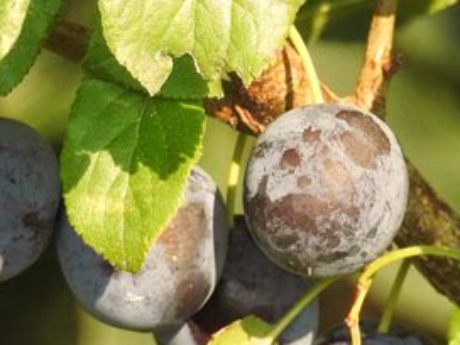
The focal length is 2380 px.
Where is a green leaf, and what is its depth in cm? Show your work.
Pixel: (127, 166)
Edge pixels: (112, 262), (137, 92)
Apparent size = √((137 - 112)² + (262 - 92)²) = 172 px
Real size ≈ 3.1 cm
Distance = focal length · real size / apparent size = 2380 · 3.1 / 172 = 42.9 cm
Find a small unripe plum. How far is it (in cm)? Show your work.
Pixel: (325, 190)
Edge pixels: (296, 273), (354, 107)
Apparent size = √((354 - 296)² + (273 - 107)²) = 176 px
Real size ≈ 3.2 cm
Distance = focal length · real size / apparent size = 2380 · 3.2 / 176 = 43.3 cm
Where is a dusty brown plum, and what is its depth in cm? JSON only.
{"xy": [244, 301], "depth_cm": 47.6}
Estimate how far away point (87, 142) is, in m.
0.43
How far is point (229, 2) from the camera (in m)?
0.40
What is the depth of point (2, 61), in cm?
42.2
